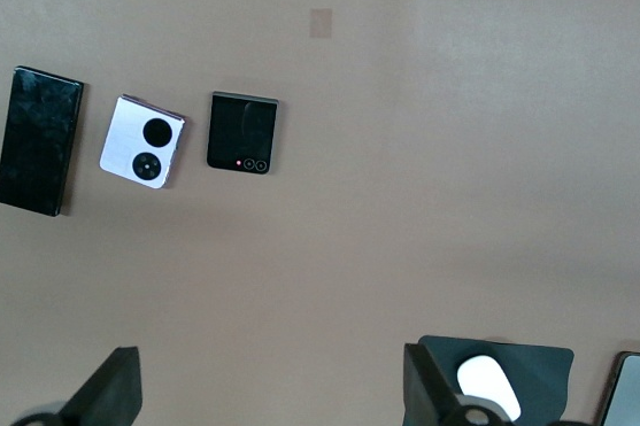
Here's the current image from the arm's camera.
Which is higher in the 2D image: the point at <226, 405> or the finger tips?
The finger tips
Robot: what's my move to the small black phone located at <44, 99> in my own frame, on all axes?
Left 270mm, up 127mm and forward 326mm
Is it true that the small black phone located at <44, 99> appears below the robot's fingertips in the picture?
No
